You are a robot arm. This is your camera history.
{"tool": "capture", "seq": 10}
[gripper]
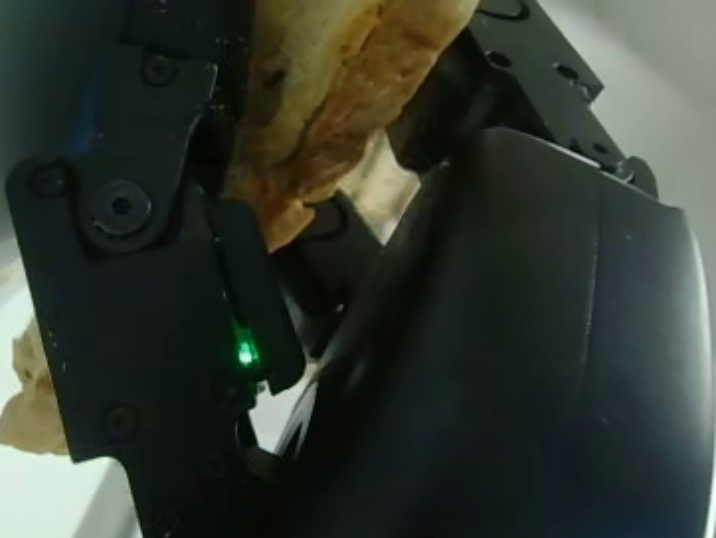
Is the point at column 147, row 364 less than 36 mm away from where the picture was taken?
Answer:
No.
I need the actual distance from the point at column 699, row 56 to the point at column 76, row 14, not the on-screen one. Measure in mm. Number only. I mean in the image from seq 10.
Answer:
3297
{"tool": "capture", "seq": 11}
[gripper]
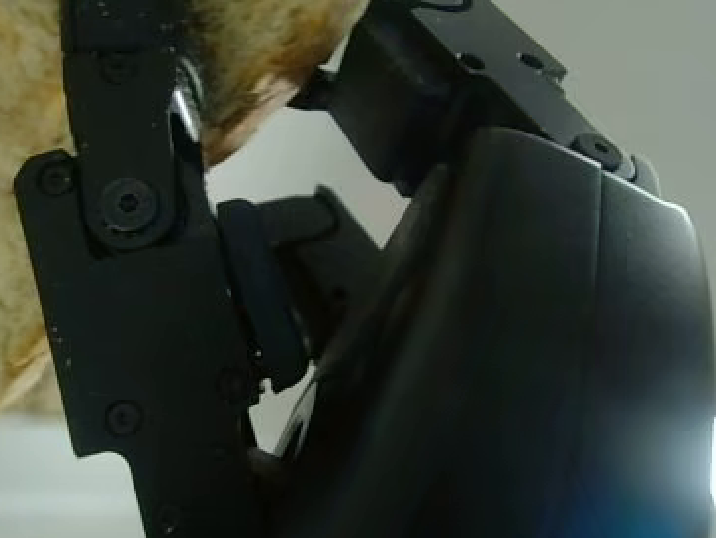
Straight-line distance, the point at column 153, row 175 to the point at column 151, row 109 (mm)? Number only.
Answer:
10
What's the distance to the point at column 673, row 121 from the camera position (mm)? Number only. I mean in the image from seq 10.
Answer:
2944
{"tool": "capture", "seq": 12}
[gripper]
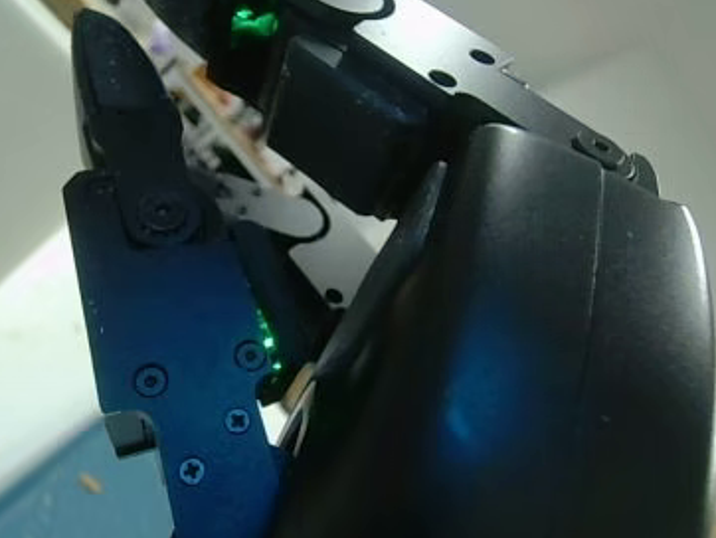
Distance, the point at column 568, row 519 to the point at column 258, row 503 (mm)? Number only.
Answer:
34
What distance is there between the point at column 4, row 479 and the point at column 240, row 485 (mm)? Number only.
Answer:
241
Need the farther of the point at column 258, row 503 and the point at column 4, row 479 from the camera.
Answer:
point at column 4, row 479
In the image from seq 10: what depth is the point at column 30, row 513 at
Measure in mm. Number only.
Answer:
283
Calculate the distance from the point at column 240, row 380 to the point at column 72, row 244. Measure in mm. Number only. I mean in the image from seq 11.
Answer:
28
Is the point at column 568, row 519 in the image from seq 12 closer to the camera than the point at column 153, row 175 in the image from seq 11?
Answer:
Yes.
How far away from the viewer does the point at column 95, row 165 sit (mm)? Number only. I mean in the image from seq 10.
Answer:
75
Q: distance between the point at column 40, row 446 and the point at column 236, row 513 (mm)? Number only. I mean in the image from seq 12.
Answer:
265
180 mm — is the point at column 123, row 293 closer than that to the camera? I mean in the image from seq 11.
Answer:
Yes.
